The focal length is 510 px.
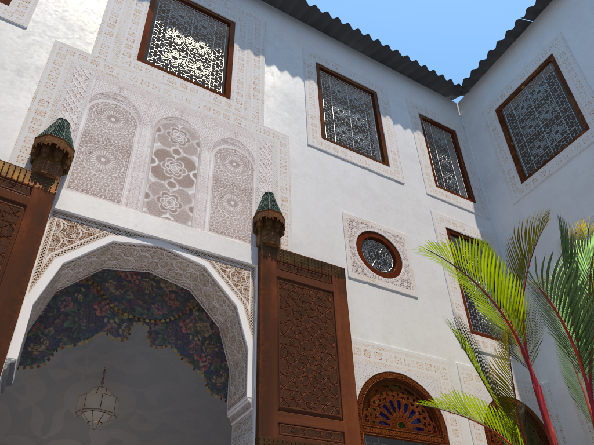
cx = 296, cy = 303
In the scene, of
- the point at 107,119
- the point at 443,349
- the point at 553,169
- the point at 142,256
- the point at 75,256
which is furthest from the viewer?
the point at 553,169

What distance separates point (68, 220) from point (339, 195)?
1860mm

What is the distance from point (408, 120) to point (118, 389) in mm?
3596

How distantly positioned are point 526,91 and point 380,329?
293 cm

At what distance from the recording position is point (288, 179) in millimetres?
3425

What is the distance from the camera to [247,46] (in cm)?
397

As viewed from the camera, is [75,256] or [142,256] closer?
[75,256]

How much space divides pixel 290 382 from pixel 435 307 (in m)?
1.44

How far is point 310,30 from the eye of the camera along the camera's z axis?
4.60 metres

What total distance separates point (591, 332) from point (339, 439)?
129cm

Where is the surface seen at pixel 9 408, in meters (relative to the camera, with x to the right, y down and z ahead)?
(-2.29, 0.84, 4.04)

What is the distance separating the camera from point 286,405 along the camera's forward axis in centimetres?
249

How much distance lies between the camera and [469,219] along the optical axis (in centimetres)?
434

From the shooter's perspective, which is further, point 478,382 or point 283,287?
point 478,382

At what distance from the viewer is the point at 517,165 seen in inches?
174

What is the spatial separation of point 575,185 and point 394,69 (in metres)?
2.25

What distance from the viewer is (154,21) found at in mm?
4566

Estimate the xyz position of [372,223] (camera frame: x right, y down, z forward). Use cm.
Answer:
(54, -56, 363)

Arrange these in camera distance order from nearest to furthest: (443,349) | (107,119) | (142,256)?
(142,256) < (107,119) < (443,349)

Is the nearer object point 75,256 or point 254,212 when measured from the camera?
point 75,256

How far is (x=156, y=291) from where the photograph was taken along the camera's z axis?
283 centimetres

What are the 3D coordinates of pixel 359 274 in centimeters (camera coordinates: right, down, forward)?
(41, -18, 330)

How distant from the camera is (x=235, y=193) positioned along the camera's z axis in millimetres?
3119
